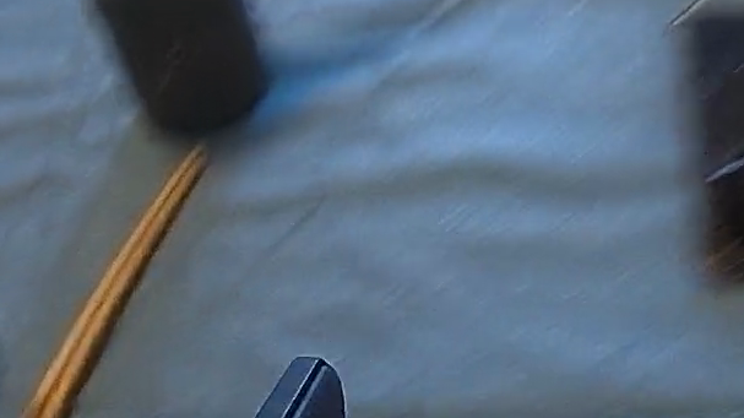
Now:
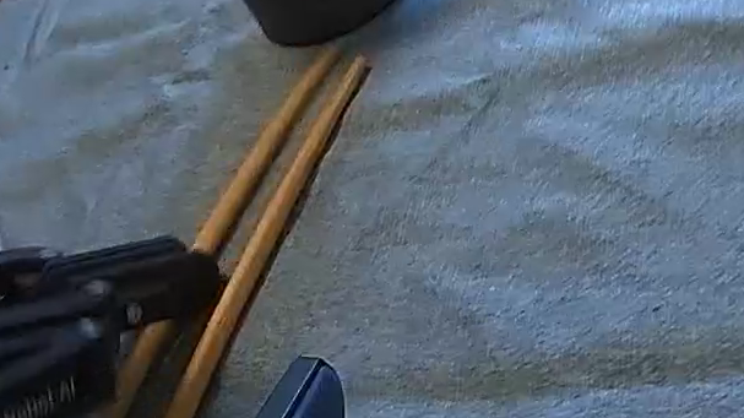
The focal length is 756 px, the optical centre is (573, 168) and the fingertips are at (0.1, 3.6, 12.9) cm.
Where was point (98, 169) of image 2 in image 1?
[0, 220]
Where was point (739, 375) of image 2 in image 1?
out of view
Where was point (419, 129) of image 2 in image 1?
[258, 223]
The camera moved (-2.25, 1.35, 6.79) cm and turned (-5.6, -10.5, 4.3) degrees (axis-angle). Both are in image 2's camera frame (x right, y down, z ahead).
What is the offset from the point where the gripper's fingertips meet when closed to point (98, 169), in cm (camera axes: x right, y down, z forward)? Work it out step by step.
Same point in image 1: (0, 220)
Lens distortion: too large to triangulate
Estimated depth ≈ 27.4 cm
Right of the camera ≈ -20.1 cm
Down from the camera ≈ 0.0 cm
From the fingertips = (right, down, depth) - fingertips = (-20.1, 0.0, 27.4) - (0.1, 3.6, 12.9) = (-20.2, -3.6, 14.5) cm
Is that point where the fingertips would close? no
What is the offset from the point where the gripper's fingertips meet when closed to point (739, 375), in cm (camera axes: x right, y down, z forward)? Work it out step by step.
Same point in image 1: out of view, so can't triangulate
Estimated depth ≈ 16.3 cm
Right of the camera ≈ 3.8 cm
Down from the camera ≈ 4.7 cm
From the fingertips = (right, down, depth) - fingertips = (3.8, 4.7, 16.3) - (0.1, 3.6, 12.9) = (3.7, 1.1, 3.4) cm
Is that point where the fingertips would close? no
